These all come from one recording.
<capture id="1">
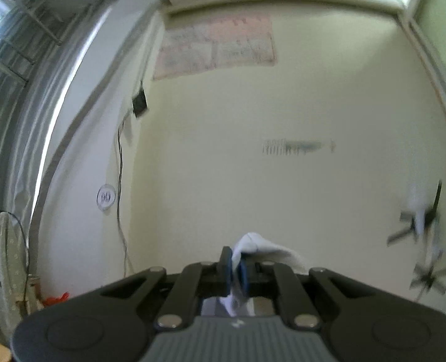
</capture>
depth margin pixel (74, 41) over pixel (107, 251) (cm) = 18.7
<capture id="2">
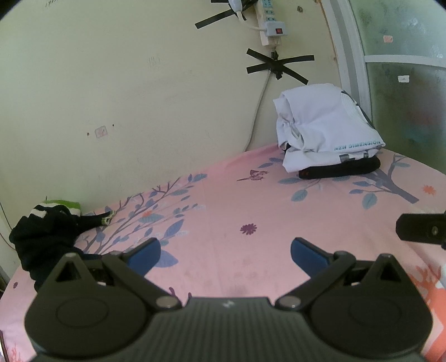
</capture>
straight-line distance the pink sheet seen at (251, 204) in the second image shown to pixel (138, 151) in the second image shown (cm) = 32.4
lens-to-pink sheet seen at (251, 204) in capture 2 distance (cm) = 37.3
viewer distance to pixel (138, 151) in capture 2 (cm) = 49.7
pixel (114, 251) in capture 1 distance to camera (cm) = 68.8
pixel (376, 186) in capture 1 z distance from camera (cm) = 63.1
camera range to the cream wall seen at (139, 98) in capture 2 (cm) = 44.1
